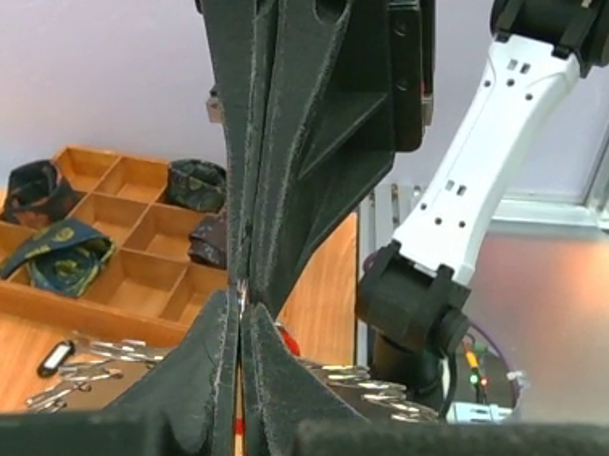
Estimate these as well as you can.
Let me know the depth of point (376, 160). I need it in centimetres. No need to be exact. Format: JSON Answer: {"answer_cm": 20}
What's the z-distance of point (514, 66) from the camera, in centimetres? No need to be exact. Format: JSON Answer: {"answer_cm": 51}
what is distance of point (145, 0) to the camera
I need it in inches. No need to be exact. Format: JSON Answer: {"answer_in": 28}
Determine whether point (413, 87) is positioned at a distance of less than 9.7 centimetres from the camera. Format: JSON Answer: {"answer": false}
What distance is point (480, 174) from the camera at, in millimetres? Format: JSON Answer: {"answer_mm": 505}
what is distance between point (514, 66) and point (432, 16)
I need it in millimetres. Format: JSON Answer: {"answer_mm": 344}
